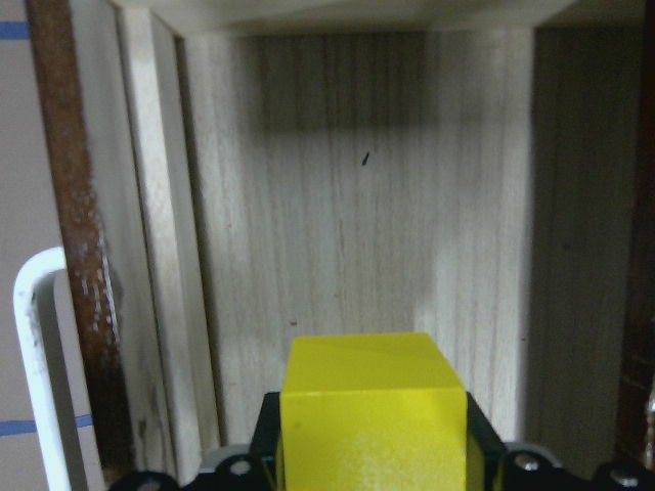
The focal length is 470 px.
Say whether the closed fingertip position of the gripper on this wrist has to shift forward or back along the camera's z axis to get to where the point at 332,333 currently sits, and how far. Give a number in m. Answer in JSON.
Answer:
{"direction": "forward", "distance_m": 0.036}

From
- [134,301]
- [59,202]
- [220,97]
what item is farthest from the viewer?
[220,97]

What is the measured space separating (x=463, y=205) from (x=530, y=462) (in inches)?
4.28

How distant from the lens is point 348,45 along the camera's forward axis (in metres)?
0.176

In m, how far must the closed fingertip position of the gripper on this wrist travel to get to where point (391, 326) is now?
0.048

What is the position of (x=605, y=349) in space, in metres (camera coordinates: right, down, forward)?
(0.125, 0.046, 0.215)

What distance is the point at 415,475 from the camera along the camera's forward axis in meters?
0.127

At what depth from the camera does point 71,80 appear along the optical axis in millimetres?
103

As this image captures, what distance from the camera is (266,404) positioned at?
0.478ft

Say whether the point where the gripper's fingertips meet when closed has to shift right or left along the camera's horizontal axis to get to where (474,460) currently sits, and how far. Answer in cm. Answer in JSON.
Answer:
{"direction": "right", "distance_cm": 2.6}

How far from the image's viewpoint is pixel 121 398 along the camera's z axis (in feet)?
0.387

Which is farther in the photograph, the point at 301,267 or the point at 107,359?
the point at 301,267

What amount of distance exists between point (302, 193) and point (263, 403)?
0.079m

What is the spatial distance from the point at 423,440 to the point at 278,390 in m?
0.086

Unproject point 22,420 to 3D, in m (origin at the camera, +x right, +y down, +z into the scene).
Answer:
(-0.200, 0.112, 0.306)

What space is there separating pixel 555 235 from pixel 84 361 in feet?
0.591

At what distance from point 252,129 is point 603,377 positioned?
0.191 m

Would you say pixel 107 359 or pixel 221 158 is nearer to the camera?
pixel 107 359

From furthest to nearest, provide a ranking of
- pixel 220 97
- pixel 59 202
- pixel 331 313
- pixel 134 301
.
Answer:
pixel 331 313 → pixel 220 97 → pixel 134 301 → pixel 59 202

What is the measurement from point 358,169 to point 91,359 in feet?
0.376

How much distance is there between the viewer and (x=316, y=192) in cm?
18.5

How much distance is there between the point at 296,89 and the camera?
0.177 meters

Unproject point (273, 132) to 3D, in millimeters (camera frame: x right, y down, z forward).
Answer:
(-21, -43, 178)

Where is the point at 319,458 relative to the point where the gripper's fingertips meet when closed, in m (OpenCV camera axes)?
(-0.015, -0.001, -0.033)

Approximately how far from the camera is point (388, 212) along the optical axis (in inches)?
7.51

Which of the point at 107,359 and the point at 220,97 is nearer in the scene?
the point at 107,359

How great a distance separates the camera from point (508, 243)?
7.84 inches
